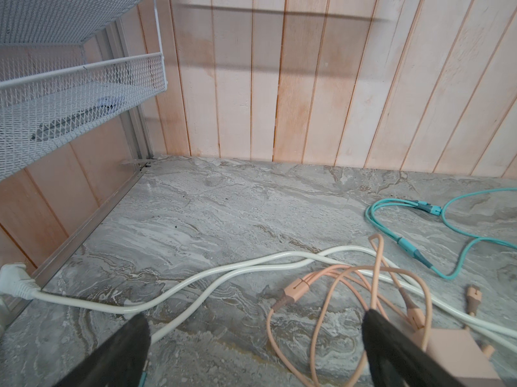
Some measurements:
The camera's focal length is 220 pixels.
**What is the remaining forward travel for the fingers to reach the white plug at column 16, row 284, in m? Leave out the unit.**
0.101

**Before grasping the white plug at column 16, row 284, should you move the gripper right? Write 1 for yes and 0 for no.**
0

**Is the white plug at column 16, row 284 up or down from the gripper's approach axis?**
down

